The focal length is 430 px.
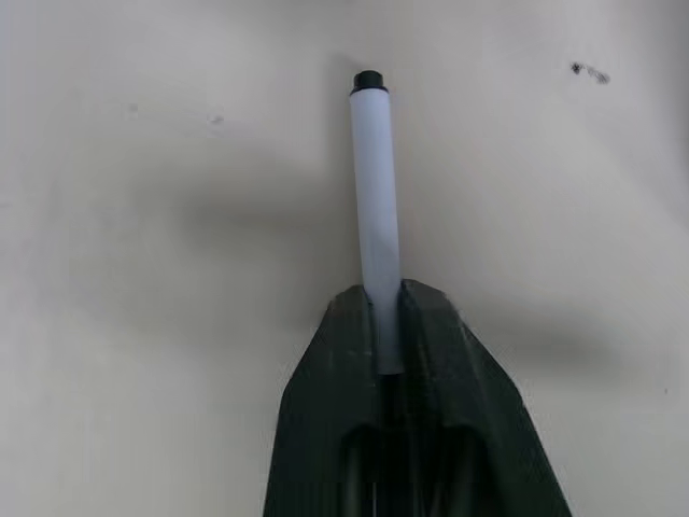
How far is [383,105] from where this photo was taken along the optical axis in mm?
95

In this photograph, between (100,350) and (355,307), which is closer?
(355,307)

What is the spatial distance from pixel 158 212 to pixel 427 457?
82mm

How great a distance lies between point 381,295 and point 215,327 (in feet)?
0.138

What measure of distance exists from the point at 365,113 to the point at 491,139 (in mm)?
37

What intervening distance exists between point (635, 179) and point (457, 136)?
0.161 feet

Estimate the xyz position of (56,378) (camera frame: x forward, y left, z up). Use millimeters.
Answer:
(104, 72, -29)

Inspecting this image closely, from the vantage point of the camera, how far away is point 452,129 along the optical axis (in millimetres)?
107

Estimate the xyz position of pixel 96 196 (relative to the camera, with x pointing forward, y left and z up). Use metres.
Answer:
(0.105, 0.062, 0.016)

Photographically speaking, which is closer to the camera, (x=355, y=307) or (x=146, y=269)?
(x=355, y=307)

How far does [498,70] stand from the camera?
10.9cm

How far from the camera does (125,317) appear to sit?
103mm

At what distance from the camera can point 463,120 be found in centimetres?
10.8

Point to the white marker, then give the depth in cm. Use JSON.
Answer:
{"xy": [377, 226], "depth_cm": 9.1}

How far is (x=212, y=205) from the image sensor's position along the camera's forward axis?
4.09 inches

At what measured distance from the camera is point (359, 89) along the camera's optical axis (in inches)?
3.71

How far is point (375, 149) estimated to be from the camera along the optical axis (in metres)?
0.092
